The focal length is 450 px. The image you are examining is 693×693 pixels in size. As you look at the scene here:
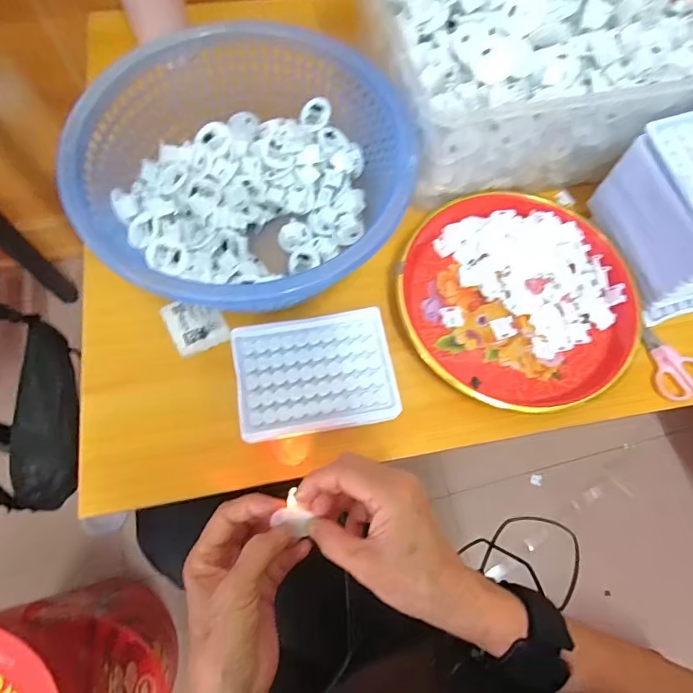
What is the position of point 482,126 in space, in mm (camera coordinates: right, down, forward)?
(109, -177, 362)

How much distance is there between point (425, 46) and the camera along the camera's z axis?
372mm

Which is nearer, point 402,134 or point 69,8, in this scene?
point 402,134

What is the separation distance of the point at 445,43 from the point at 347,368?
0.909 feet

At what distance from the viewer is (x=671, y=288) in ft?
1.30

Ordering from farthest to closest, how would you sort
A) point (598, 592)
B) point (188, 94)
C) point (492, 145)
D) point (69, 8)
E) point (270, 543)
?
point (598, 592) > point (69, 8) > point (188, 94) > point (492, 145) > point (270, 543)

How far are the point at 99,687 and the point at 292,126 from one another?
0.64 metres

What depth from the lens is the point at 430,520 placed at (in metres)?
0.28

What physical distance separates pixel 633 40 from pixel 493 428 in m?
0.34

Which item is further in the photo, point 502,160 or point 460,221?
point 460,221

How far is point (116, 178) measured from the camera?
0.41 m

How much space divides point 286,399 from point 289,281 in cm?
10.0

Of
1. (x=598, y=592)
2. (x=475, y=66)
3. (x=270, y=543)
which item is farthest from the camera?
(x=598, y=592)

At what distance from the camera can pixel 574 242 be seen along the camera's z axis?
44.9cm

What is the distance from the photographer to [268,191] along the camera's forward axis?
430 mm

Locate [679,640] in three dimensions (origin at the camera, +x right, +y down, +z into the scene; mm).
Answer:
(592, 523, 802)

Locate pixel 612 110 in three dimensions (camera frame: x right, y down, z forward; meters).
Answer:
(0.225, -0.200, 0.382)

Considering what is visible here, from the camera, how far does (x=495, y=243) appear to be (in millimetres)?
452

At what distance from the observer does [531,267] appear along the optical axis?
1.467ft

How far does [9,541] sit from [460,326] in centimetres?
95.7

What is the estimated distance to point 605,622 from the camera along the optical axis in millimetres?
790

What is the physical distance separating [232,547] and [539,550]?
0.71 metres

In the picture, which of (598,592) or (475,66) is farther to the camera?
(598,592)
